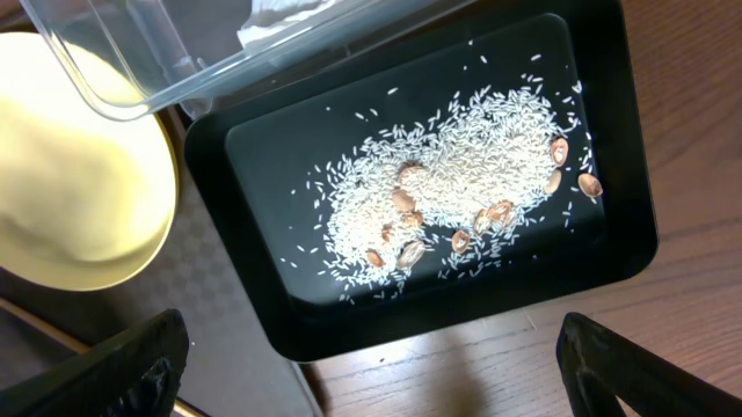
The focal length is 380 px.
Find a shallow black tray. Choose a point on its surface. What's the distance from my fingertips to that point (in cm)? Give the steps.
Where the fingertips would meet: at (366, 345), depth ≈ 9.5 cm
Shallow black tray: at (256, 144), depth ≈ 27.4 cm
Forward = object depth - fingertip depth = 27.4 - 9.5 = 17.9 cm
Right of the fingertips ≈ -8.1 cm
Down from the fingertips ≈ -8.1 cm
Total distance = √(forward² + right² + down²) = √(17.9² + (-8.1)² + (-8.1)²) = 21.3 cm
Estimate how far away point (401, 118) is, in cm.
26.3
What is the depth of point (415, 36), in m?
0.25
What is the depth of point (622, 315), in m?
0.30
